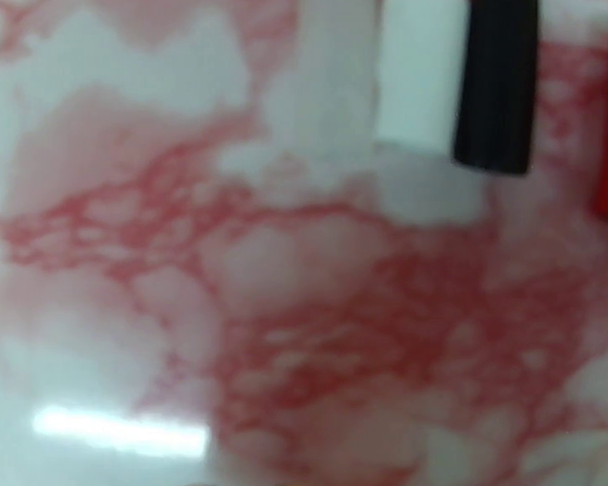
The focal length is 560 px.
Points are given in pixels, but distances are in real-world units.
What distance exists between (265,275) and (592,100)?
7.9 centimetres

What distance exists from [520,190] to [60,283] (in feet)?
0.331

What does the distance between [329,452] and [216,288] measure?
43 millimetres

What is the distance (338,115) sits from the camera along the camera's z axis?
108 mm

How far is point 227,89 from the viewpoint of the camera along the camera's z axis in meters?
0.110

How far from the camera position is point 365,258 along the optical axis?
0.360 ft

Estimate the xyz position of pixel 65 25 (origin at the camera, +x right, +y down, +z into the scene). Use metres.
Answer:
(-0.054, -0.051, 0.113)

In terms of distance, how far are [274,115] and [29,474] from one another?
0.353 ft

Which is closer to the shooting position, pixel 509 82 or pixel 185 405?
pixel 509 82

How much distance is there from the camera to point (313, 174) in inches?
4.32

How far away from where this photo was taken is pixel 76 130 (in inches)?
4.49

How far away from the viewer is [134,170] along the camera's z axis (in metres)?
0.113

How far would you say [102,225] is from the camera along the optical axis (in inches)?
4.51

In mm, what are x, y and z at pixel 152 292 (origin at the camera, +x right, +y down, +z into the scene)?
(-32, 11, 114)

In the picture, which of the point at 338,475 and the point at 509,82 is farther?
the point at 338,475

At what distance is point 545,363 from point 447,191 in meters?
0.042

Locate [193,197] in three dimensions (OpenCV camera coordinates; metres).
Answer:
(-0.022, -0.009, 0.112)

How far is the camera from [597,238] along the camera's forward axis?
10.5cm

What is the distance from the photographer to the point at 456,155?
9.7 centimetres

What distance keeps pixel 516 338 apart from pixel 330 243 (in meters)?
0.044
